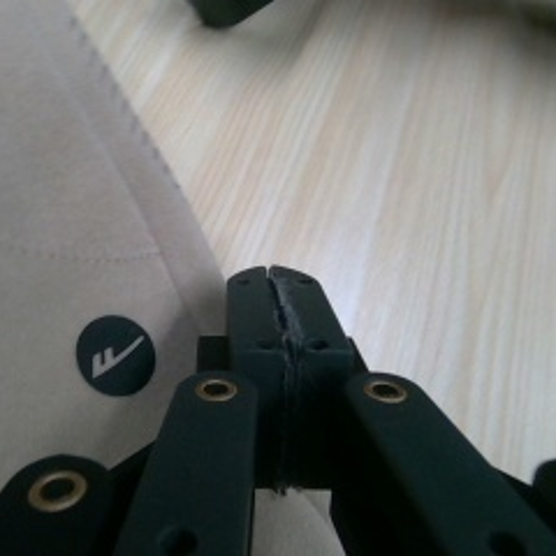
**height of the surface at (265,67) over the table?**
0 millimetres.

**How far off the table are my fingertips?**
20 millimetres.

